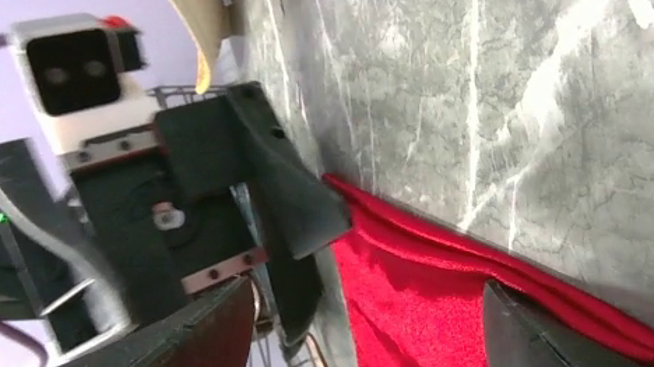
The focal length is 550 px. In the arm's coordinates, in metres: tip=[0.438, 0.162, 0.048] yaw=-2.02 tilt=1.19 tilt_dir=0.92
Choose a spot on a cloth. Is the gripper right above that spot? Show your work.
Cloth: pixel (412, 276)
Where the gripper would land: (468, 263)
Offset right in the picture ≈ -0.035 m
Offset up in the picture ≈ -0.038 m
Picture right, in the arm's axes = (cos(yaw), sin(yaw)) = (cos(-2.02), sin(-2.02)) = (-0.434, -0.901)
Picture up, in the arm's axes = (-sin(yaw), cos(yaw)) = (0.901, -0.434)
Move = offset right × picture right + offset up × picture up = -0.035 × (-0.434, -0.901) + (-0.038) × (0.901, -0.434) = (-0.019, 0.048) m
New position = tip + move = (0.438, 0.162) + (-0.019, 0.048) = (0.419, 0.210) m
Distance to move = √((-0.019)² + 0.048²) = 0.052 m
Lined up (within 0.02 m)? 0.052 ≥ 0.02, so no
